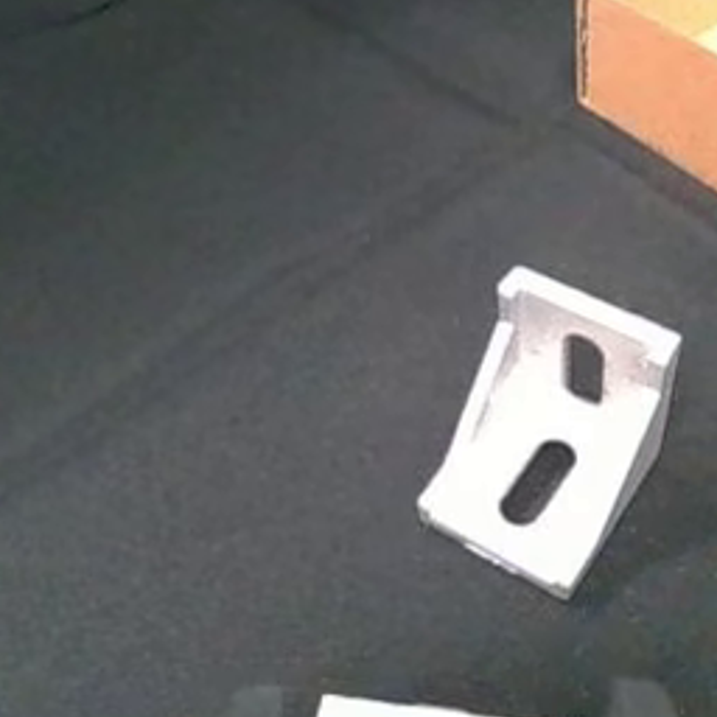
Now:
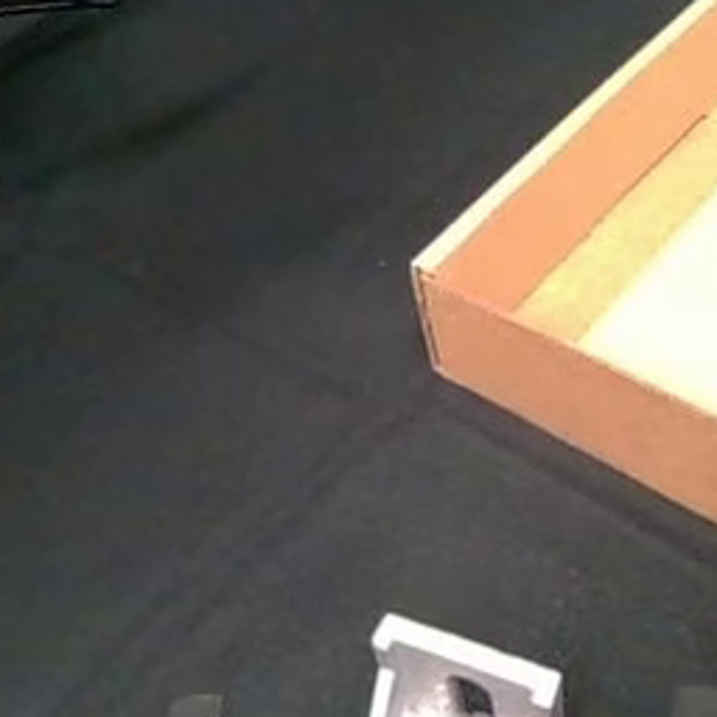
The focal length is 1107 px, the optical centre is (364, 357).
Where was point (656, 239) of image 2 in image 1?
out of view
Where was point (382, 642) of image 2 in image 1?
[507, 291]
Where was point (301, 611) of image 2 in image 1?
[417, 295]
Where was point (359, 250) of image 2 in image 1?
out of view
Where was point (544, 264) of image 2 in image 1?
[706, 16]
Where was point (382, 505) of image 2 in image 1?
[509, 214]
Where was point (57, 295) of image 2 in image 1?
out of view
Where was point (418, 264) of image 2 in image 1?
out of view
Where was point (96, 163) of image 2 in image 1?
out of view
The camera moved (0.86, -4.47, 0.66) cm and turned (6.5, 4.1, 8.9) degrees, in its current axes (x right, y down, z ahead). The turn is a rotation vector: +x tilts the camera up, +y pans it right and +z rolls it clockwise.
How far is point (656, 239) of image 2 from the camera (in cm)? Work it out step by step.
In image 1: out of view, so can't triangulate
Depth by eye ≈ 31.7 cm
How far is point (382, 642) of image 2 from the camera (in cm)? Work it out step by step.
In image 1: (507, 291)
Lens distortion: small
Without the rotation = (507, 291) rotated by (-6.5, -4.1, -8.9) degrees = (425, 401)
Shift in y = 401 - 642 = -241 px
Pixels from centre = 401 - 357 = 44 px
Depth = (focal length × move down - pixels from centre × move ahead) / shift = (1107 × (-4.47) - 44 × 0.66) / (-241) = (-4948.29 - 29.04) / (-241) = -4977.33 / (-241) = 20.7 cm
